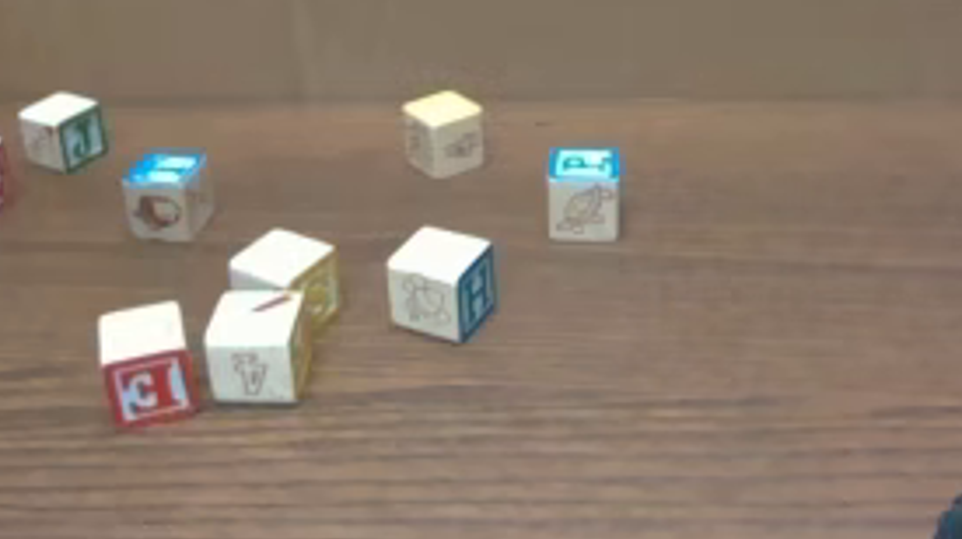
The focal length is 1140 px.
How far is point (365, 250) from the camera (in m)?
0.502
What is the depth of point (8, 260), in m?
0.516
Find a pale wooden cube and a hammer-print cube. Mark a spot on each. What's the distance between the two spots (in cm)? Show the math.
Pale wooden cube: at (260, 337), depth ≈ 39.7 cm
Hammer-print cube: at (141, 330), depth ≈ 40.2 cm
Difference in the image plane ≈ 4.3 cm
Depth difference = 40.2 - 39.7 = 0.5 cm
Total distance = √(difference in the image plane² + depth difference²) = √(4.3² + 0.5²) = 4.3 cm
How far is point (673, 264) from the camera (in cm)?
47.1
